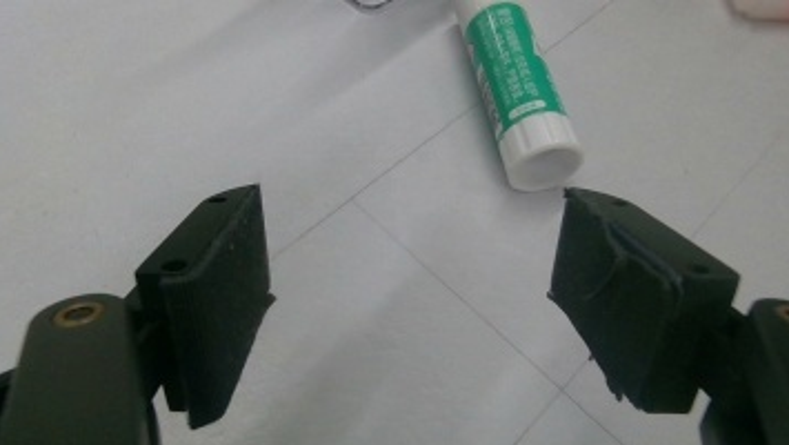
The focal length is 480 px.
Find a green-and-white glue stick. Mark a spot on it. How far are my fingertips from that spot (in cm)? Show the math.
Where the fingertips would meet: pixel (401, 246), depth ≈ 10.8 cm
Green-and-white glue stick: pixel (518, 94), depth ≈ 16.3 cm
Ahead = object depth − fingertip depth = 16.3 − 10.8 = 5.5 cm
Right of the fingertips ≈ 4.2 cm
Down from the fingertips ≈ -5.4 cm
Straight-line distance = √(ahead² + right² + down²) = √(5.5² + 4.2² + (-5.4)²) = 8.8 cm
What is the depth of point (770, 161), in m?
0.18
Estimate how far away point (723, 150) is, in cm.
18.3
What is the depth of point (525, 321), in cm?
15.1
